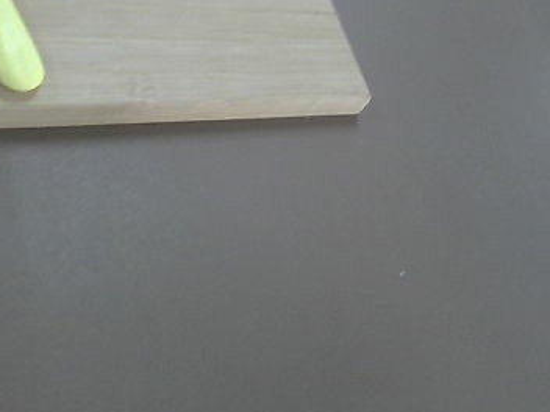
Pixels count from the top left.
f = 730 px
(1) Length of the straight line joining the spot at pixel (66,141) and the spot at pixel (489,390) (centimeters)?
Solution: about 25.2 centimeters
(2) What's the camera depth reading for the spot at pixel (66,141) (centimeters)?
Solution: about 35.0 centimeters
(3) Relative to the camera, is the spot at pixel (194,133) nearer than the spot at pixel (153,320)?
Solution: no
(4) What distance separates the spot at pixel (489,390) from the camera (centimeters)?
Solution: about 38.4 centimeters
(5) I'd like to know the distance between the spot at pixel (367,270) and the spot at pixel (224,206). Answer in centimeters.
Solution: about 8.5 centimeters
(6) What's the range from the camera to the spot at pixel (367,270) (centimeters)?
Solution: about 39.0 centimeters
(7) How far is the spot at pixel (194,133) away from the spot at pixel (355,364) (centimeters)?
Solution: about 14.6 centimeters
